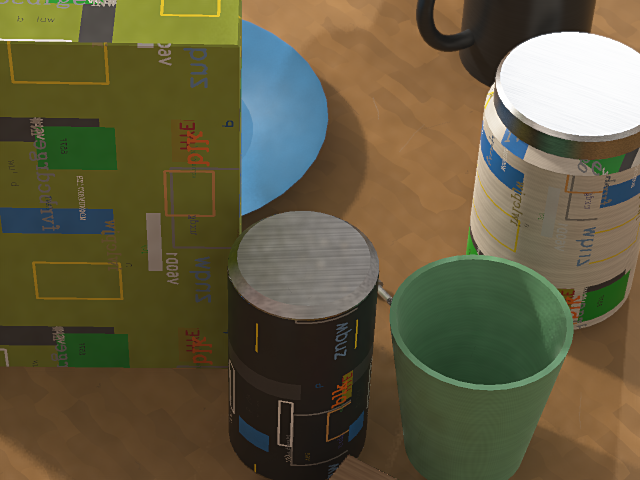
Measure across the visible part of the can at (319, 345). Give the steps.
Real size ≈ 6.4 cm
Opposite edges: (228, 345), (372, 345)
Size in the image = 372 − 228 = 144 px
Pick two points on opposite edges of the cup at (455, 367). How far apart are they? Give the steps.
Real size ≈ 7.4 cm
Opposite edges: (395, 367), (560, 367)
Size in the image = 560 − 395 = 165 px
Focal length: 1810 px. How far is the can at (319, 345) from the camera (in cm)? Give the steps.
Depth = focal length × real size ÷ size in the image = 1810 × 6.4 ÷ 144 = 80.4 cm
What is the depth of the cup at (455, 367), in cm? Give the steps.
Depth = focal length × real size ÷ size in the image = 1810 × 7.4 ÷ 165 = 81.2 cm
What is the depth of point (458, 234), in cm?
97.1
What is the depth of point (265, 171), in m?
0.98
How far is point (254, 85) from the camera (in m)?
1.04
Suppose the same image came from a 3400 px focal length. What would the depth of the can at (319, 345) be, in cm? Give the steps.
Depth = focal length × real size ÷ size in the image = 3400 × 6.4 ÷ 144 = 151.1 cm
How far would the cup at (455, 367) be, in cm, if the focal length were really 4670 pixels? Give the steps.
Depth = focal length × real size ÷ size in the image = 4670 × 7.4 ÷ 165 = 209.4 cm
